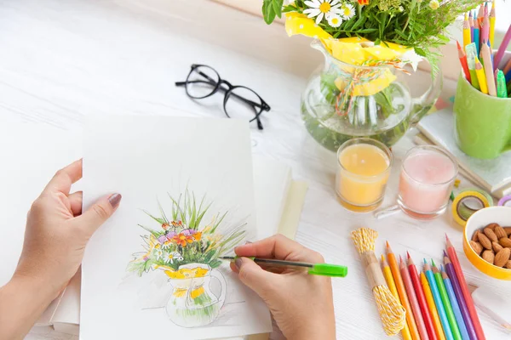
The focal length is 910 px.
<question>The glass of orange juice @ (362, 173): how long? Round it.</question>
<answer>9 centimetres.</answer>
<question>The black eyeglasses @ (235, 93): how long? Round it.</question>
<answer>13 centimetres.</answer>
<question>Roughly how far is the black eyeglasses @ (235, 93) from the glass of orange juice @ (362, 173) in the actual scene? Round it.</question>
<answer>25 centimetres.</answer>
